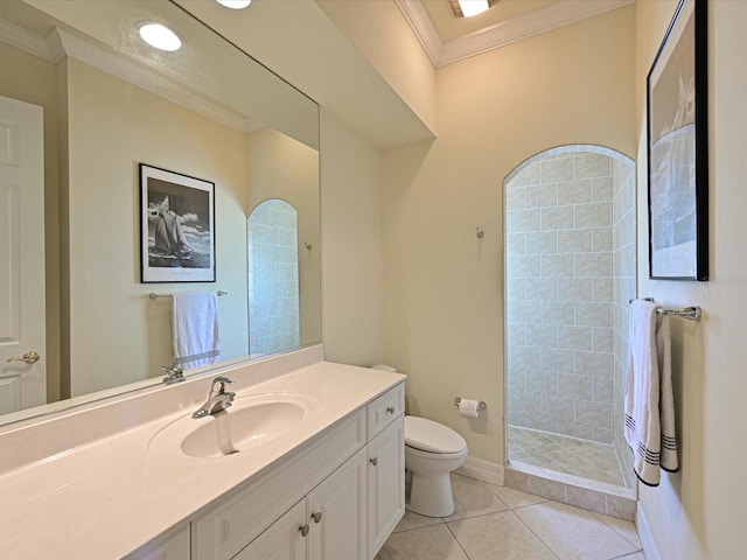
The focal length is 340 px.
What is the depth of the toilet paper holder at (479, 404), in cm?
217.2
